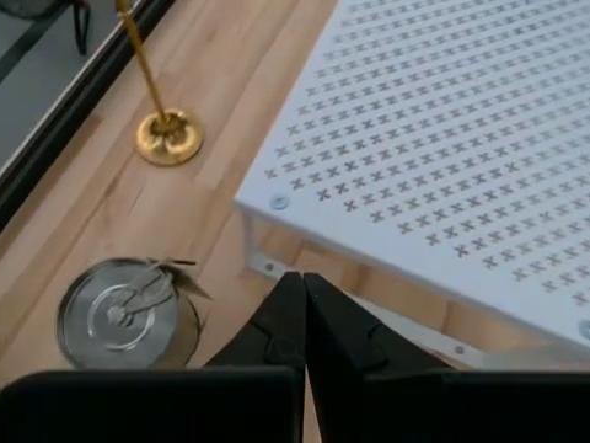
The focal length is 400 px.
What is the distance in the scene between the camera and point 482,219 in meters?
0.23

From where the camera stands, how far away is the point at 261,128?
40.2 centimetres

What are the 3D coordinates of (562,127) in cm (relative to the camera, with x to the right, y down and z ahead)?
(16.6, -5.9, 25.9)

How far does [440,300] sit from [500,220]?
0.14 m

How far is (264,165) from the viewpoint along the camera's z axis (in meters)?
0.23

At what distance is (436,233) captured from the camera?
0.22 m

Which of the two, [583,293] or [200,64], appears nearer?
[583,293]

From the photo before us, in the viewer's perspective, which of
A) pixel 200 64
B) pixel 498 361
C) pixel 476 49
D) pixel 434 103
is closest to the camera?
pixel 434 103

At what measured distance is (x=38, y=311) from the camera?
0.32 meters

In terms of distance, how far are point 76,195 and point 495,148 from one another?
0.34 m

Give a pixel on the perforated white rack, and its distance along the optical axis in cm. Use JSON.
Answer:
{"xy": [486, 160], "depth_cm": 24.5}

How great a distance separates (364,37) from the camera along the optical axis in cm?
27.5

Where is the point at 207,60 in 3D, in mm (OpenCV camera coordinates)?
(-96, -175, 430)

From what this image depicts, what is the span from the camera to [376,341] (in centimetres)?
6.8

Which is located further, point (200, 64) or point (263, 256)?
point (200, 64)

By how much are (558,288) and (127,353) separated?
0.25 m

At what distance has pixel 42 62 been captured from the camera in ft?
4.77

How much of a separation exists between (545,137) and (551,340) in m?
0.12
